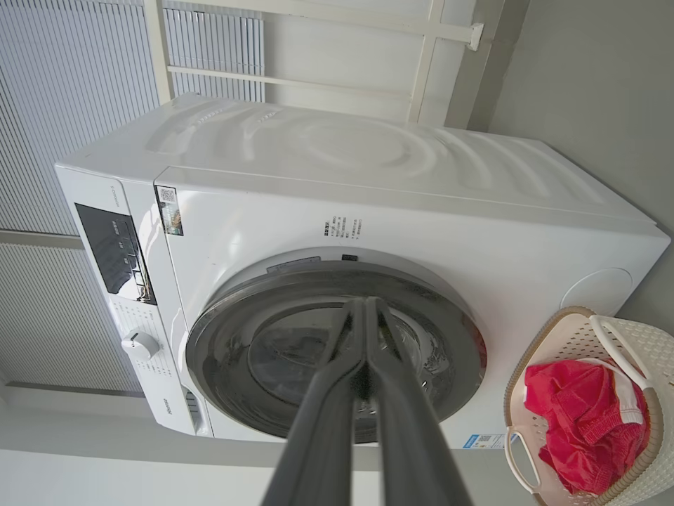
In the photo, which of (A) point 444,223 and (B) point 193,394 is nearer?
(A) point 444,223

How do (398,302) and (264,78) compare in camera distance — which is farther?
(264,78)

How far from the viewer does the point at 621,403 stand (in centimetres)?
40.0

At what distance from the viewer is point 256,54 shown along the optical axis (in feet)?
3.612

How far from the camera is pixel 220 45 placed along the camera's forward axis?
1085 mm

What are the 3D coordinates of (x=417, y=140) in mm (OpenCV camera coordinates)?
(154, -217, 658)

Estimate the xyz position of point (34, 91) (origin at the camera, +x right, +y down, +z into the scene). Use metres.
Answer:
(-0.977, -0.522, 1.119)

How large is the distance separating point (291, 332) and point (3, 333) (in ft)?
6.137

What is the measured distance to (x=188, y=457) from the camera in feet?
5.100

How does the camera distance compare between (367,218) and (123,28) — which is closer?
(367,218)

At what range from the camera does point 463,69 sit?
109.1cm

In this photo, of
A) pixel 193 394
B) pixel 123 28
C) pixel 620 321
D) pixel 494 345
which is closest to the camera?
pixel 620 321

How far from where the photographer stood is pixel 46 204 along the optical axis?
1.345 m

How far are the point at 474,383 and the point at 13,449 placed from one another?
205.3 centimetres

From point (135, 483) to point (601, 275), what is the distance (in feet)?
6.037

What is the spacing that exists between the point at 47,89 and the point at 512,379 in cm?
153.6

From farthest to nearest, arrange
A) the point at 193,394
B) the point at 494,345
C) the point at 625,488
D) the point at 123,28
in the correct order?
the point at 123,28 → the point at 193,394 → the point at 494,345 → the point at 625,488

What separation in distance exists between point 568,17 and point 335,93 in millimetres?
690

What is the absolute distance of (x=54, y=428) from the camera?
165.3cm

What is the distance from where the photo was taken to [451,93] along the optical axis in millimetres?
1161

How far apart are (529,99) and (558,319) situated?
620 millimetres

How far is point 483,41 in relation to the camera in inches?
38.31

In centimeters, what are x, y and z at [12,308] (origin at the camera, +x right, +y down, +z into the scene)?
(-145.0, 24.6, 156.5)
